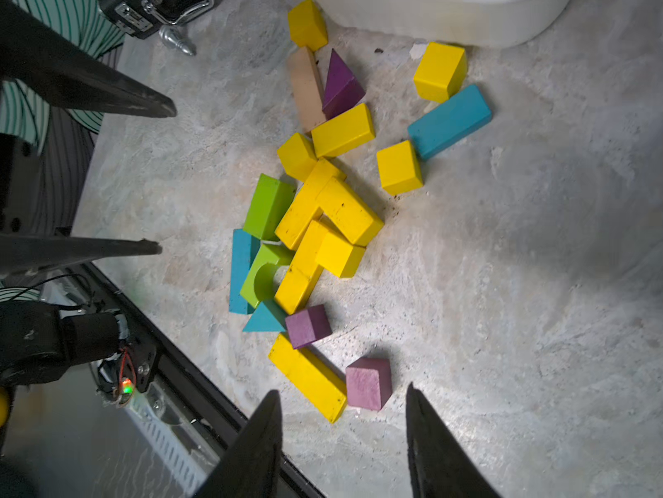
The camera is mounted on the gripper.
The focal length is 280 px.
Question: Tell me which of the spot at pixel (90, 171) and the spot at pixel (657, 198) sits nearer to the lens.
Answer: the spot at pixel (657, 198)

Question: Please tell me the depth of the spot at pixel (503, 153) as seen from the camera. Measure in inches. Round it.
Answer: 9 in

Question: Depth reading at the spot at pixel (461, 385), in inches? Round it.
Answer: 9 in

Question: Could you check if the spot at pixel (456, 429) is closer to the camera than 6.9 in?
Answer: nope

